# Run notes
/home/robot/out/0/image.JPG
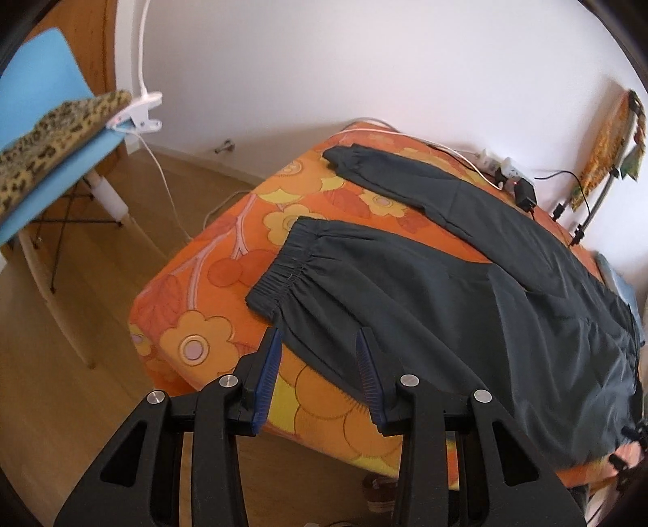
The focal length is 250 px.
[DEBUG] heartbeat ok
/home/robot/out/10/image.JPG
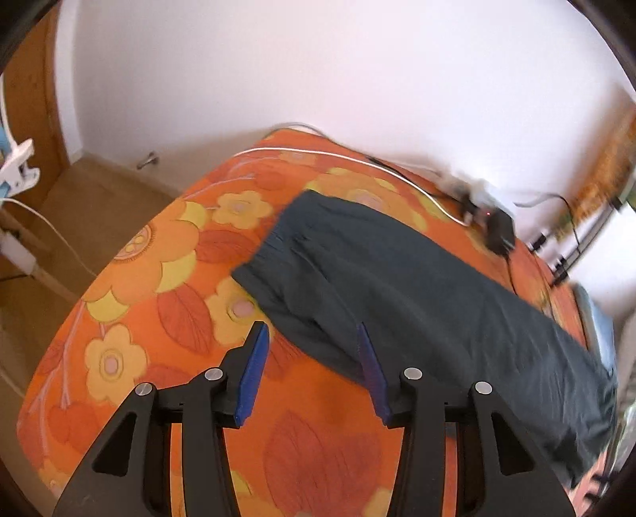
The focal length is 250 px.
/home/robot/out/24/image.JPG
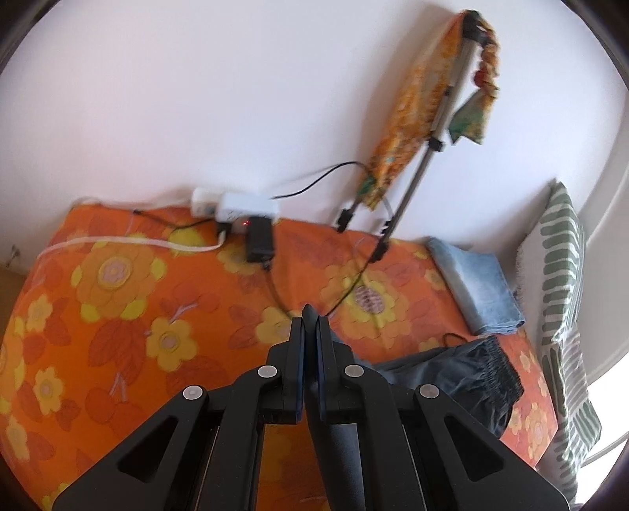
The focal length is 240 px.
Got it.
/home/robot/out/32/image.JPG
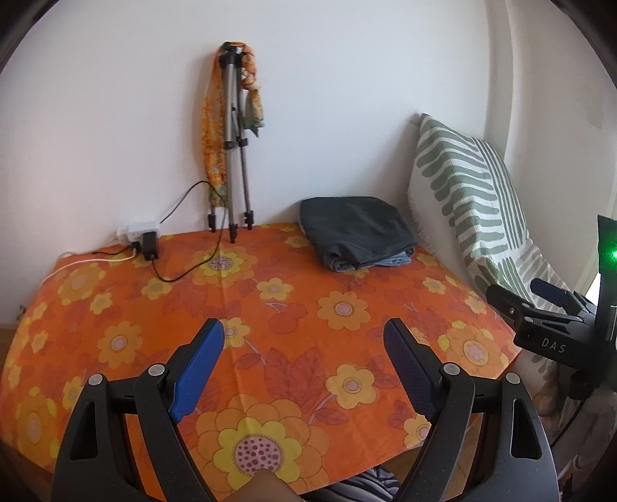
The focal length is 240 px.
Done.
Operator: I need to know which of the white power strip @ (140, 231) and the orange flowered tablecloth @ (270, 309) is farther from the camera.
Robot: The white power strip.
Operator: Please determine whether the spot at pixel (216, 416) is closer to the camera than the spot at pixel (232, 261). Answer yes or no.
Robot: Yes.
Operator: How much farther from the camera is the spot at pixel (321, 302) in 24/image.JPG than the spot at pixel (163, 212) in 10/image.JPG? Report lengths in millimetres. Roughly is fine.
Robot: 110 mm.
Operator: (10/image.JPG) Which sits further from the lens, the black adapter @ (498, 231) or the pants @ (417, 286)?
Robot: The black adapter.
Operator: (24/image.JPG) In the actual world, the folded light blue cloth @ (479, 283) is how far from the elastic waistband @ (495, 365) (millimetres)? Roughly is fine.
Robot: 254 mm.
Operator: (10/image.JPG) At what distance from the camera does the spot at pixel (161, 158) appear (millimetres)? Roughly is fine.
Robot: 626 mm.
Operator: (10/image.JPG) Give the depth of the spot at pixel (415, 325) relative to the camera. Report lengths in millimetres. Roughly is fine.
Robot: 193 mm.
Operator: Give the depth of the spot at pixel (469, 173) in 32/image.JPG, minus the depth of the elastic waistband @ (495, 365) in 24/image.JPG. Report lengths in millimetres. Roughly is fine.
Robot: 313 mm.
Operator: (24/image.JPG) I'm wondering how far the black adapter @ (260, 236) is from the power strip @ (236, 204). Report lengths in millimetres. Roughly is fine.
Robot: 59 mm.
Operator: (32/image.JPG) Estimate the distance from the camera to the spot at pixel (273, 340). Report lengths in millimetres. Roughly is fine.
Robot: 351 mm.
